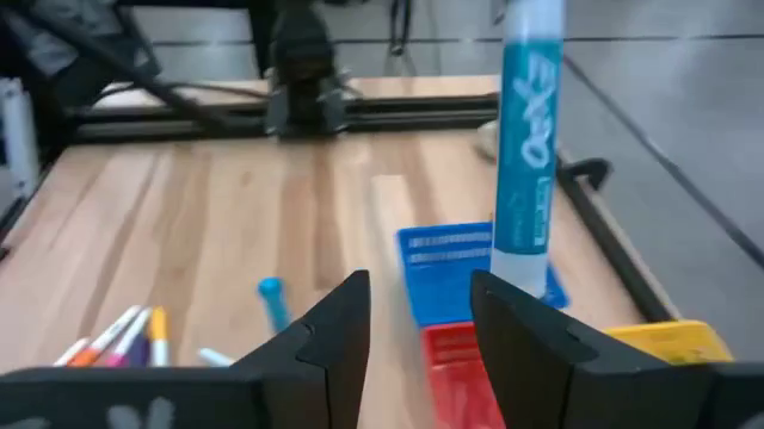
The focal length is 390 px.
Question: For the blue marker located at <529, 194>, what's the left/right correction for the gripper, in millimetres?
Answer: Around 34 mm to the right.

Question: how far away is the blue marker located at <529, 194> from the camera in this shot
I need it in millimetres.
Answer: About 118 mm from the camera.

